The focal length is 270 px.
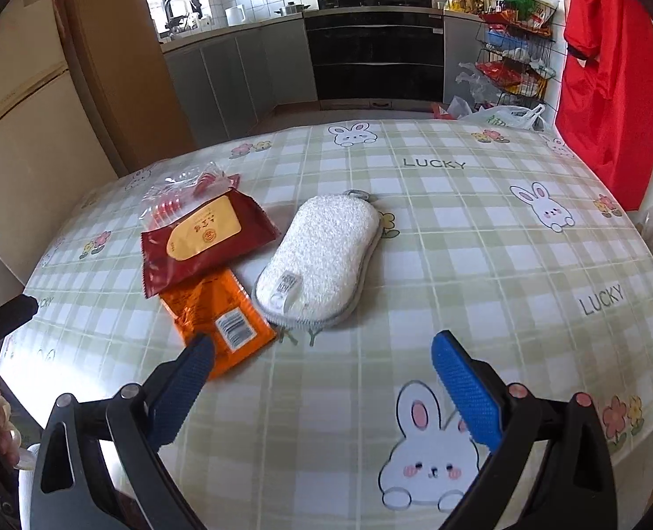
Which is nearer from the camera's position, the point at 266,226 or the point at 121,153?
the point at 266,226

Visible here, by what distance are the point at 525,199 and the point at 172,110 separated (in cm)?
108.4

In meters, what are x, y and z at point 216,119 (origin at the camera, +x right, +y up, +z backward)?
(-0.569, 0.750, -1.176)

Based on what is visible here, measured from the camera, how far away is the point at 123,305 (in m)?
0.250

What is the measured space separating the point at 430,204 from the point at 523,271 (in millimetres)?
128

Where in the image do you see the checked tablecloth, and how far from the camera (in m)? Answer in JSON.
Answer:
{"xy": [478, 259], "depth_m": 0.231}

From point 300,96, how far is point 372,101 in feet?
1.779

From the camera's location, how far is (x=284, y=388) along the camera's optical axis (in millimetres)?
183

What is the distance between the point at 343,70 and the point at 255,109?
2.198ft

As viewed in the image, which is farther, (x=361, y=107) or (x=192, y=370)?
(x=361, y=107)

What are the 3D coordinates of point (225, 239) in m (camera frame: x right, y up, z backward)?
(-0.099, 0.024, -0.254)

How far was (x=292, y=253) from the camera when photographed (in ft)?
0.785

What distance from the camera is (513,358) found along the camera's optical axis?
0.168 meters

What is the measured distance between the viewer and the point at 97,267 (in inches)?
12.03

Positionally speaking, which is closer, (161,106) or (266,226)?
(266,226)

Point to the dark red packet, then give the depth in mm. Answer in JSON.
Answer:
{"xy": [205, 242], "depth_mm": 253}

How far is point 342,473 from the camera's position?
13.9 cm

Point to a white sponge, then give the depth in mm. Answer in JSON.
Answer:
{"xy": [324, 259], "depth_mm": 227}

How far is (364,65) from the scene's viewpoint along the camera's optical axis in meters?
1.468

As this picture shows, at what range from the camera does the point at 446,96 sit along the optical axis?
1461 millimetres
